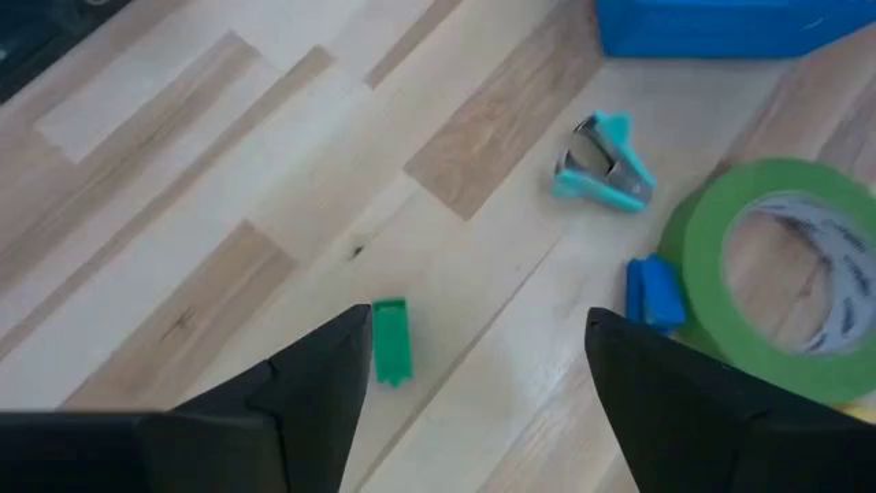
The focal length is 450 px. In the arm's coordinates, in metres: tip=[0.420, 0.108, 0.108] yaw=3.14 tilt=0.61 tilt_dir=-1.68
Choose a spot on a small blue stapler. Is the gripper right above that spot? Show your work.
Small blue stapler: pixel (656, 291)
Spot straight below the gripper: (444, 344)
Offset right in the picture ≈ 0.101 m
Offset up in the picture ≈ 0.024 m
Picture right, in the arm's axes = (cos(yaw), sin(yaw)) = (cos(3.14), sin(3.14)) = (-1.000, 0.002)
Picture up, in the arm's axes = (-sin(yaw), cos(yaw)) = (-0.002, -1.000)
Move = offset right · picture right + offset up · picture up = 0.101 · (-1.000, 0.002) + 0.024 · (-0.002, -1.000) = (-0.101, -0.024) m
Goal = tip + move = (0.420, 0.108) + (-0.101, -0.024) = (0.319, 0.084) m
Length of the move = √((-0.101)² + (-0.024)²) = 0.104 m
Lined up (within 0.02 m)? 0.104 ≥ 0.02, so no
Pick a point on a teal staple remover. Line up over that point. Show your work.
Teal staple remover: pixel (602, 163)
Spot straight below the gripper: (444, 344)
Offset right in the picture ≈ 0.083 m
Offset up in the picture ≈ 0.092 m
Picture right, in the arm's axes = (cos(yaw), sin(yaw)) = (cos(3.14), sin(3.14)) = (-1.000, 0.002)
Picture up, in the arm's axes = (-sin(yaw), cos(yaw)) = (-0.002, -1.000)
Move = offset right · picture right + offset up · picture up = 0.083 · (-1.000, 0.002) + 0.092 · (-0.002, -1.000) = (-0.083, -0.092) m
Goal = tip + move = (0.420, 0.108) + (-0.083, -0.092) = (0.337, 0.016) m
Length of the move = √((-0.083)² + (-0.092)²) = 0.124 m
Lined up already (within 0.02 m)? 0.124 ≥ 0.02, so no
